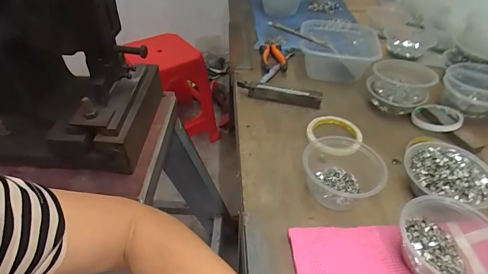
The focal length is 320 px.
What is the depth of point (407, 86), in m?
0.589
